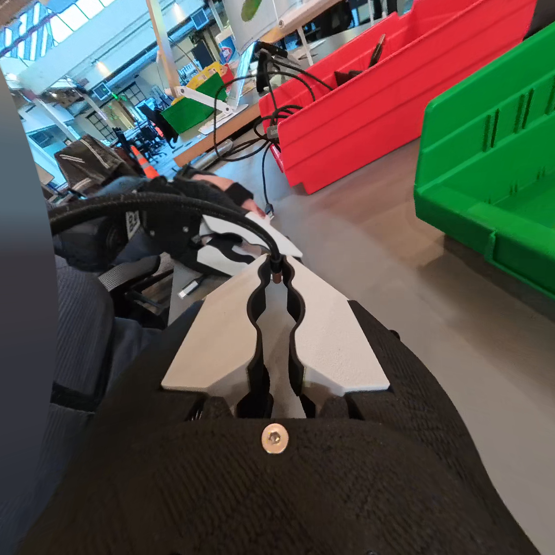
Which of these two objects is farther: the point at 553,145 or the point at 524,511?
the point at 553,145

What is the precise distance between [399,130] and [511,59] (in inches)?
6.38

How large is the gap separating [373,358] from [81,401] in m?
0.285

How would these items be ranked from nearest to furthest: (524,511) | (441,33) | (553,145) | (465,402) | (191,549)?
(191,549) < (524,511) < (465,402) < (553,145) < (441,33)

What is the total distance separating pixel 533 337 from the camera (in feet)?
0.438

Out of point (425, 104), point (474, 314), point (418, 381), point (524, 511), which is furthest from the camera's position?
point (425, 104)

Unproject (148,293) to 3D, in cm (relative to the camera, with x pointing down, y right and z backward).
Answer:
(12.5, -100.9, -182.0)

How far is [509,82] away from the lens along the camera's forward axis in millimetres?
144

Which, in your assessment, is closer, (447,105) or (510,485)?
(510,485)

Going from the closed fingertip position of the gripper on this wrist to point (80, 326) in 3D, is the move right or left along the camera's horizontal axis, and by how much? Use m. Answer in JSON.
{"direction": "left", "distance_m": 0.213}

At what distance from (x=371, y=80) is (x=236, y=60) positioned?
131.3 cm

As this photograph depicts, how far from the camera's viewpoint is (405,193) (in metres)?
0.251

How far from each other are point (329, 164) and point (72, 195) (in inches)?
133.19

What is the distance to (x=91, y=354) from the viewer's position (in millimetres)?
254

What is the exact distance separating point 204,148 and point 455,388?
837 mm

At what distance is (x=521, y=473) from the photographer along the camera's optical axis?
106mm

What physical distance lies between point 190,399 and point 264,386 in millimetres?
135

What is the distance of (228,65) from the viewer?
119.4cm

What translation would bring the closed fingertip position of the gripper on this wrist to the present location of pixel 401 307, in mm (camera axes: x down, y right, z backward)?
(37, 94, -24)

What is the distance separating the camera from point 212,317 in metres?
0.087

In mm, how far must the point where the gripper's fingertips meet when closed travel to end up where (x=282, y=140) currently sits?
186

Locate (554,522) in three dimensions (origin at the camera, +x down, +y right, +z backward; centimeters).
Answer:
(10.0, 11.3, -9.5)

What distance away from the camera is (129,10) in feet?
15.700

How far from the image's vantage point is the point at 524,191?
18.9cm

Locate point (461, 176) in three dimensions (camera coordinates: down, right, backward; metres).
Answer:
(-0.074, 0.135, -0.171)

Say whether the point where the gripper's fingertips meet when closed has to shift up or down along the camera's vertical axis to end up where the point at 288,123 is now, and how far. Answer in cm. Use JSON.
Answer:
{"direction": "up", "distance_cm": 15.7}
